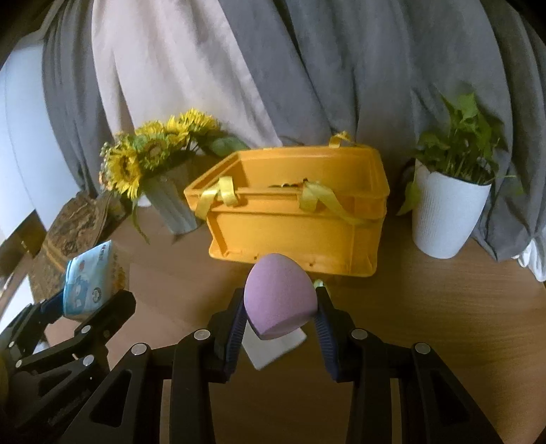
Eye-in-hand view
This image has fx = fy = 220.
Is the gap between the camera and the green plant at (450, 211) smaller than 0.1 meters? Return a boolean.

false

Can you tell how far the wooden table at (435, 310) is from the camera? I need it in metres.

0.225 meters

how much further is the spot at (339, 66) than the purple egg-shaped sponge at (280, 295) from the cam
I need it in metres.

0.229 meters

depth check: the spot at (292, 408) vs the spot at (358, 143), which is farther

the spot at (358, 143)

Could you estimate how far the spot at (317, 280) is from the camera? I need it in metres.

0.316 meters

